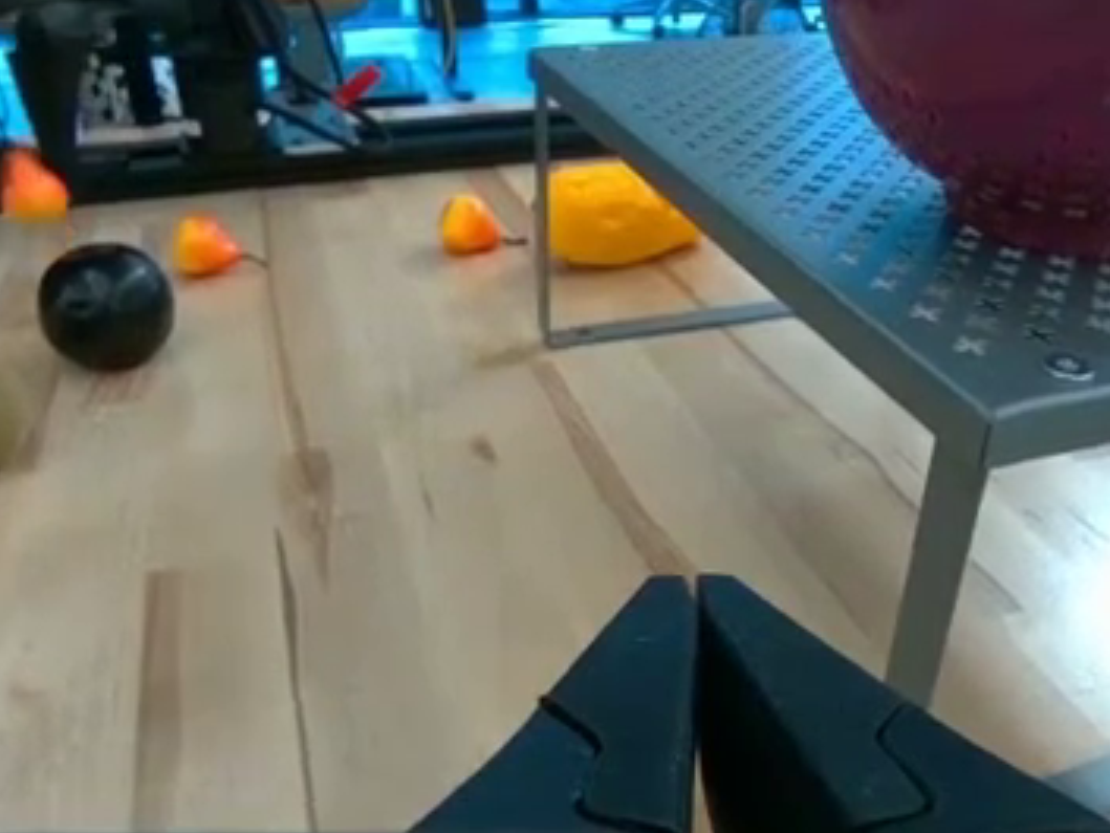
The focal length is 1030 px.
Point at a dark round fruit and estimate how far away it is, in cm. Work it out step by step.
Location: (105, 287)
Edges: (106, 243), (106, 369)
Size in the image = 369 - 243 = 126 px
True size ≈ 5.8 cm
Depth = focal length · true size / size in the image = 1030 · 5.8 / 126 = 47.4 cm
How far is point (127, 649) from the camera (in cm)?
31.9
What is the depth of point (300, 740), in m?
0.289
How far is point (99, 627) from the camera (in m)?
0.327
